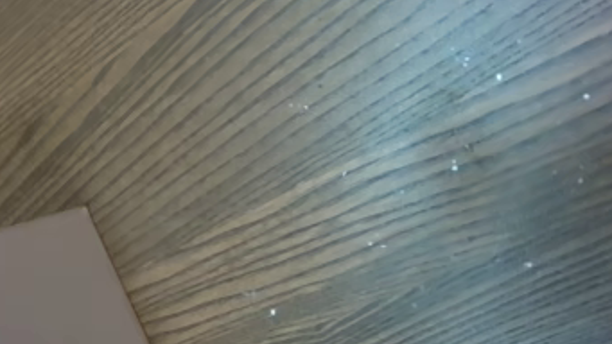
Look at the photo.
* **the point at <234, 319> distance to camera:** 33.8 centimeters.
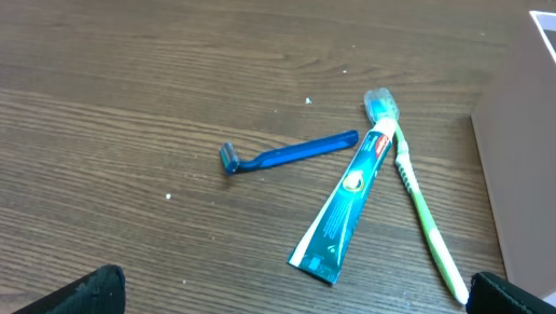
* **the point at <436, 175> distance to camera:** 27.4 centimeters.
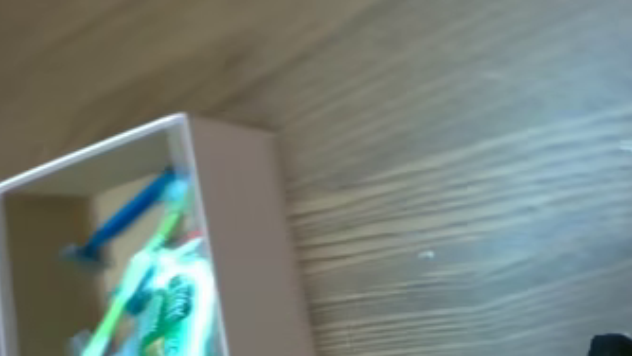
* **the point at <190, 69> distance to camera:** 48.0 centimeters.
